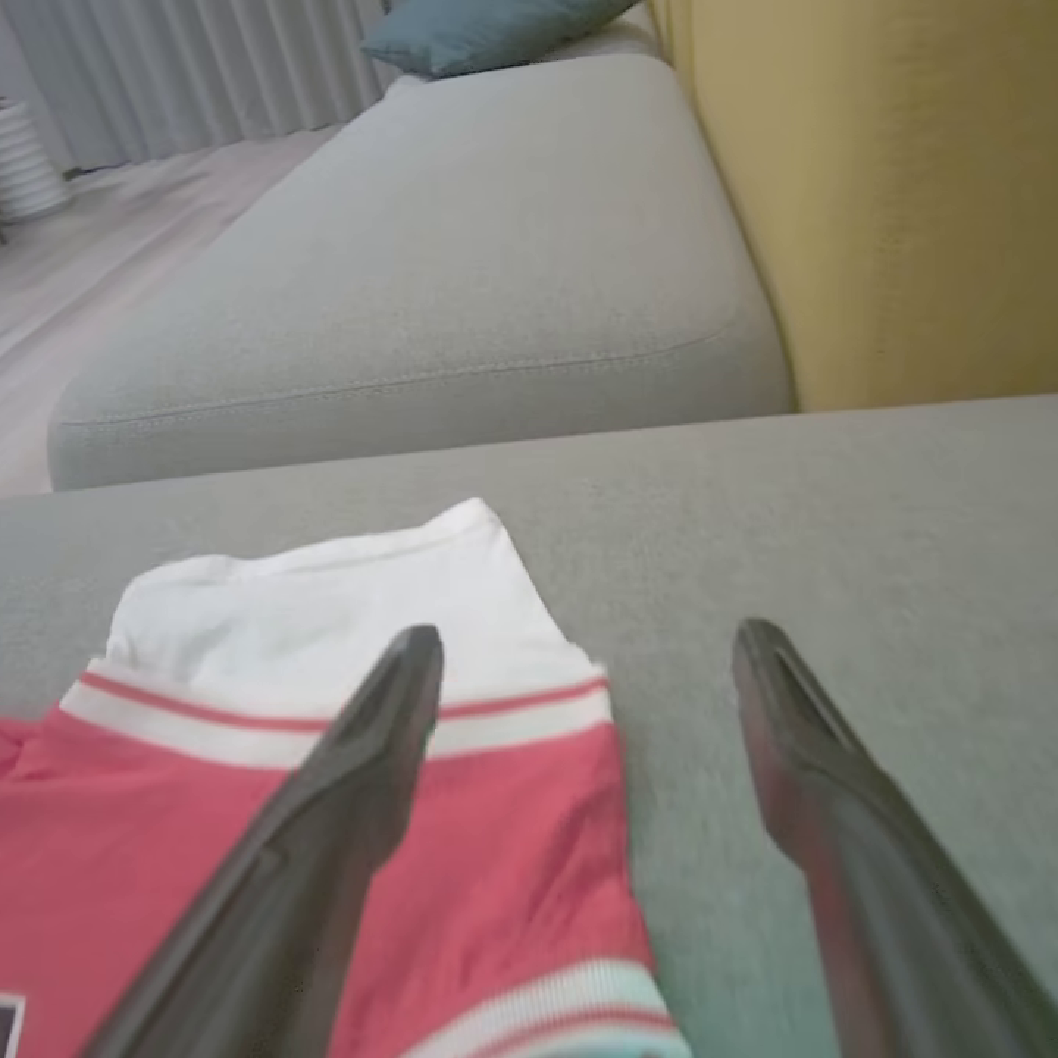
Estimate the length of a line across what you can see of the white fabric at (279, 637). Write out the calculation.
Physical size ≈ 12.7 cm
Edge pixels: (118, 668), (535, 589)
Size in the image = √((535 − 118)² + (668 − 589)²) = 424 px
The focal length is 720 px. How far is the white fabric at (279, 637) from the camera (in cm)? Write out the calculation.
Distance from the camera = focal length × physical size ÷ size in the image = 720 × 12.7 ÷ 424 = 21.6 cm
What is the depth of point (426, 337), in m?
0.49
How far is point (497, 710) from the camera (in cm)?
18.9
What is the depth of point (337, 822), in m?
0.08
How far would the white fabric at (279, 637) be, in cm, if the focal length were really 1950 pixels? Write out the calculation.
Distance from the camera = focal length × physical size ÷ size in the image = 1950 × 12.7 ÷ 424 = 58.4 cm
